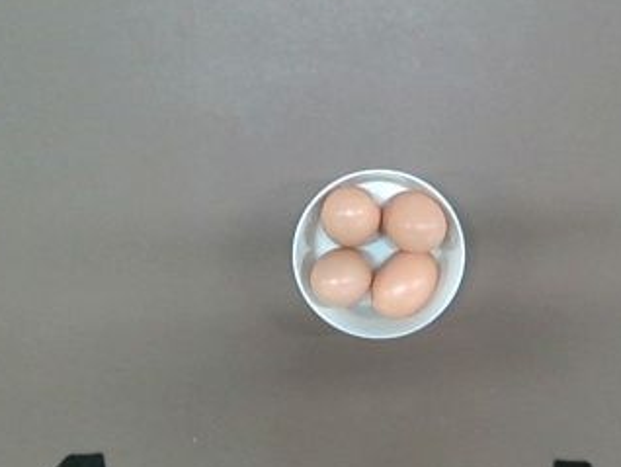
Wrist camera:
To fill a windowsill from end to end, which would you need a smaller number of, the topmost egg located at <348, 212> or the white bowl located at <356, 319>?
=> the white bowl
Suppose a drawer is sized exactly for the topmost egg located at <348, 212>. Could the white bowl located at <356, 319> go in it?
=> no
